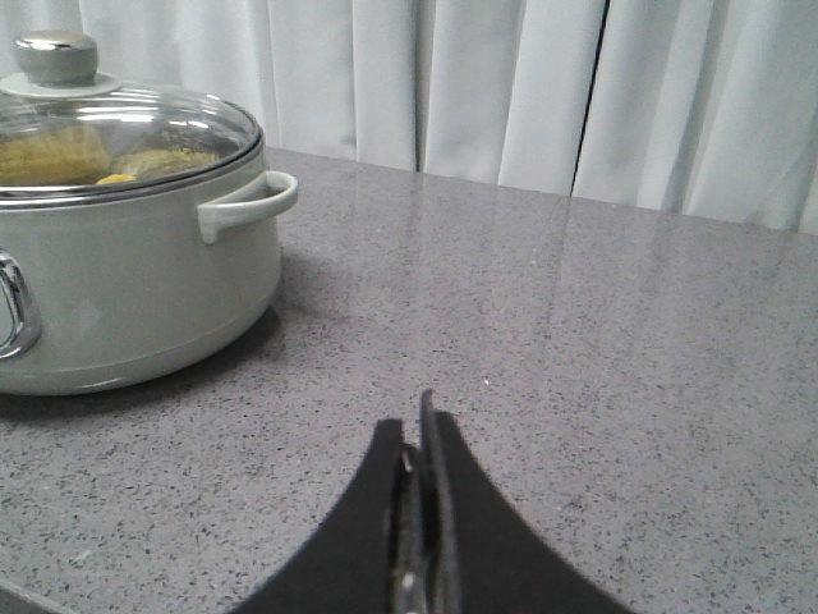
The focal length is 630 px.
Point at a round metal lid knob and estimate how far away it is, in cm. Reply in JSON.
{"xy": [58, 58], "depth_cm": 37.8}
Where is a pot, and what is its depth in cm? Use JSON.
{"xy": [143, 198], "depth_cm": 34.1}
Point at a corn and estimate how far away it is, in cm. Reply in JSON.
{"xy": [55, 156], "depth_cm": 41.2}
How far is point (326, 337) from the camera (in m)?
0.47
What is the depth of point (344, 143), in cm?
84.4
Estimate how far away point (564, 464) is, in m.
0.36
